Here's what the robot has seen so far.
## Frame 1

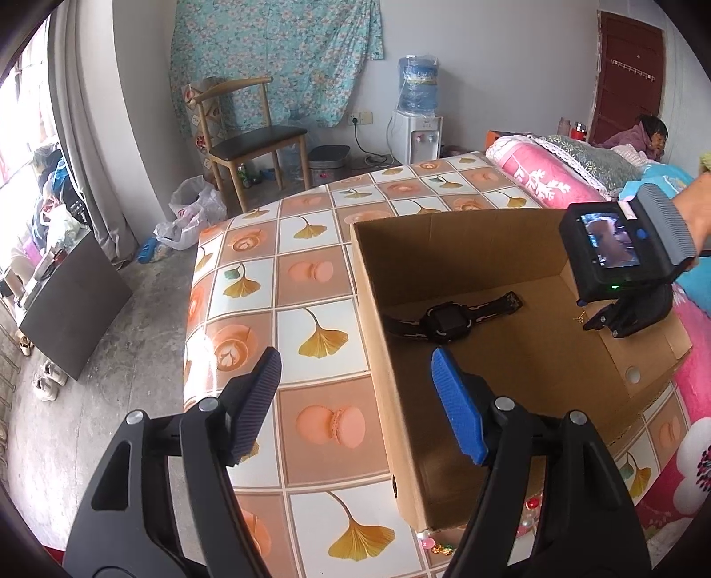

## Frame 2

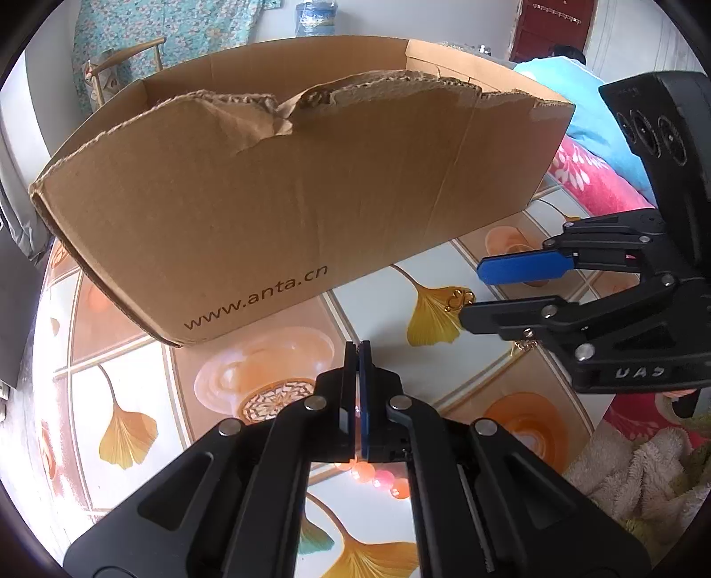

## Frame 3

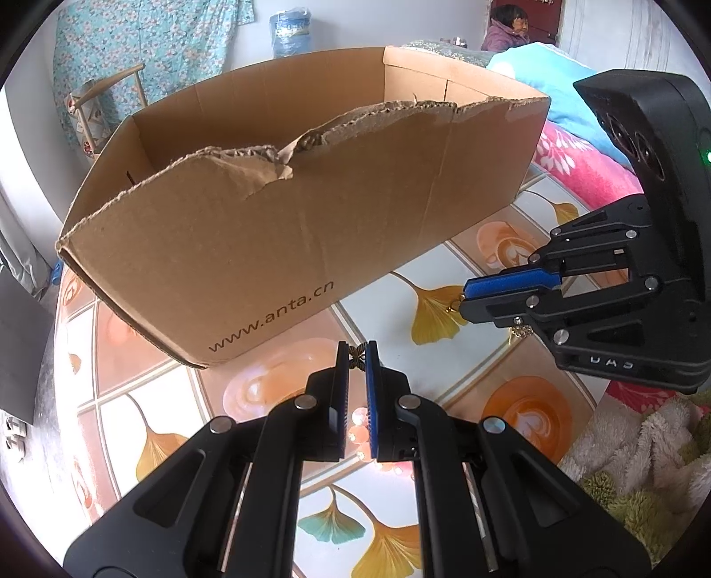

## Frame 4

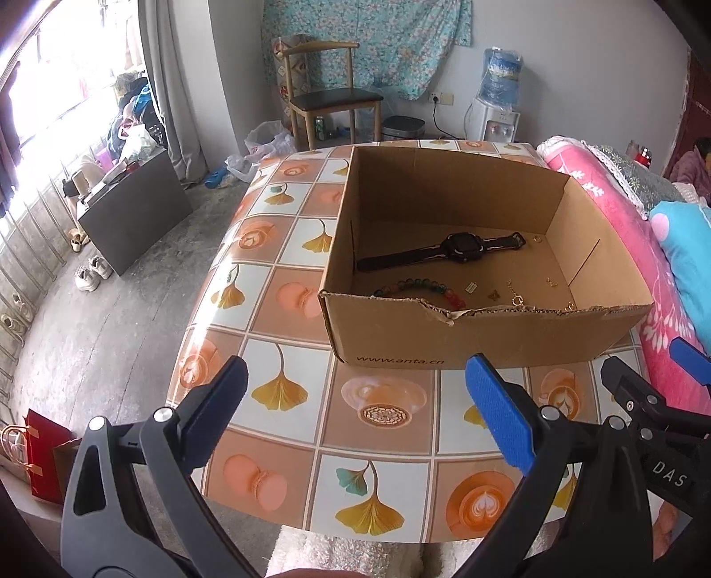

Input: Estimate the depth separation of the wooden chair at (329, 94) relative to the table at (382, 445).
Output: 95.9 centimetres.
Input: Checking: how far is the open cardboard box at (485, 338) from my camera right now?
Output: 18.4 centimetres or so.
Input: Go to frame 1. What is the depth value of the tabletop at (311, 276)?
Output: The depth is 34.6 centimetres.
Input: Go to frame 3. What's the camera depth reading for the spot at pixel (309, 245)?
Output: About 11.5 centimetres.
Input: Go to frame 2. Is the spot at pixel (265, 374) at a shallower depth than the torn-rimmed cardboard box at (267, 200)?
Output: No.
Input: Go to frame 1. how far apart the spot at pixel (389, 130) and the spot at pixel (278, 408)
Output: roughly 189.5 centimetres
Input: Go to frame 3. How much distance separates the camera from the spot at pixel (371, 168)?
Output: Looks like 10.2 centimetres.
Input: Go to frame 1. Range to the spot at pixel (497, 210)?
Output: Close to 23.5 centimetres.
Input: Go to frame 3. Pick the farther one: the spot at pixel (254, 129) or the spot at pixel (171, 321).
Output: The spot at pixel (254, 129) sits farther back.
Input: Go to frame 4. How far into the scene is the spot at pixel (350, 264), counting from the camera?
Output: About 26.9 centimetres from the camera.
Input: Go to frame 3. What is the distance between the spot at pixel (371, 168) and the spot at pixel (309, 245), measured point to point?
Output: That's roughly 4.1 centimetres.
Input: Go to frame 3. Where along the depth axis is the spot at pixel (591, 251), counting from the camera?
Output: Approximately 10.9 centimetres.
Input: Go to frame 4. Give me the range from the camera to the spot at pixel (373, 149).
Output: Roughly 29.7 centimetres from the viewpoint.
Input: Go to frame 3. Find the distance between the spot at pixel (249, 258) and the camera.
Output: That's 10.0 centimetres.
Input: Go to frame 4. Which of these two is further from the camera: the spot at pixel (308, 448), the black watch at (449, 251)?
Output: The black watch at (449, 251).
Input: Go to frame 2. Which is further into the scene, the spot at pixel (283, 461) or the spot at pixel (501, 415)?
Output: The spot at pixel (501, 415) is deeper.
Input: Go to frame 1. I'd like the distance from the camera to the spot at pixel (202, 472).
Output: The depth is 4.5 centimetres.
